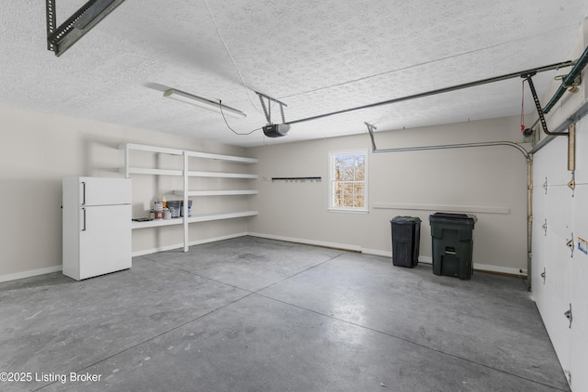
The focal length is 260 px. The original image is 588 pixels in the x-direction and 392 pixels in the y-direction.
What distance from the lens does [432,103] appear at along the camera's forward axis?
12.2ft

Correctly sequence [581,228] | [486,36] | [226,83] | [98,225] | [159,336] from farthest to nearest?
1. [98,225]
2. [226,83]
3. [159,336]
4. [486,36]
5. [581,228]

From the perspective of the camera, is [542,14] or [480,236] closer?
[542,14]

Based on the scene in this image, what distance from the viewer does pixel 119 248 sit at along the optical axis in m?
4.39

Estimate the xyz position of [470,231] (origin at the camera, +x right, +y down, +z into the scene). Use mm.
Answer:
(2708, 548, 4002)

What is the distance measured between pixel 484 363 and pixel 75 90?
5.20m

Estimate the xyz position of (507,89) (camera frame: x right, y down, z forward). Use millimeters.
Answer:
(2626, -1306, 3207)

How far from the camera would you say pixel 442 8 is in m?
1.79

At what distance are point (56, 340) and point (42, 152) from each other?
339 cm

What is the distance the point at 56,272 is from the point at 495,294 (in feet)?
22.2

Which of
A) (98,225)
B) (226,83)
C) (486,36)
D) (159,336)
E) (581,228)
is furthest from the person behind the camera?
(98,225)

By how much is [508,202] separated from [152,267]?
6.15 metres

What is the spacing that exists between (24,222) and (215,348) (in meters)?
4.15

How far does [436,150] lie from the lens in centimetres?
490

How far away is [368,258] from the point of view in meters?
5.30

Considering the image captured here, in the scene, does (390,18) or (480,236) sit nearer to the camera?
(390,18)

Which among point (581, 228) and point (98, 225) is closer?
point (581, 228)

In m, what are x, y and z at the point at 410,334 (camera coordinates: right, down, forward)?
(1.12, 1.34, 2.53)

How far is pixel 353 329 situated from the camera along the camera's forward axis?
103 inches

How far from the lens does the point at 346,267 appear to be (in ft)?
15.6

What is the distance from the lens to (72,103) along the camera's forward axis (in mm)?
3848

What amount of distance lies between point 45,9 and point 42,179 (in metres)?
3.66

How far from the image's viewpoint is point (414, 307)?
10.2ft
